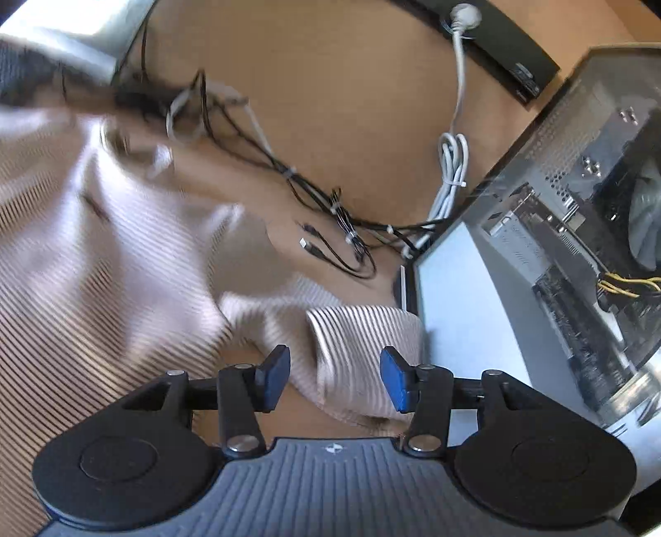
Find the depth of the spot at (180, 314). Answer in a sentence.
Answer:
Measured from the camera, the spot at (180, 314) is 0.174 m away.
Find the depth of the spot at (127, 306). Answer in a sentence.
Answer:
Measured from the camera, the spot at (127, 306) is 0.157 m away.
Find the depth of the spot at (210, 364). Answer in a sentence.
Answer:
Measured from the camera, the spot at (210, 364) is 0.169 m away.
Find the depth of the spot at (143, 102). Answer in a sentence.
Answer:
Measured from the camera, the spot at (143, 102) is 0.317 m away.
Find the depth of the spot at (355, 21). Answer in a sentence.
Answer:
Measured from the camera, the spot at (355, 21) is 0.299 m away.
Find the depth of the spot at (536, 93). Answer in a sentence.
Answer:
Measured from the camera, the spot at (536, 93) is 0.293 m away.
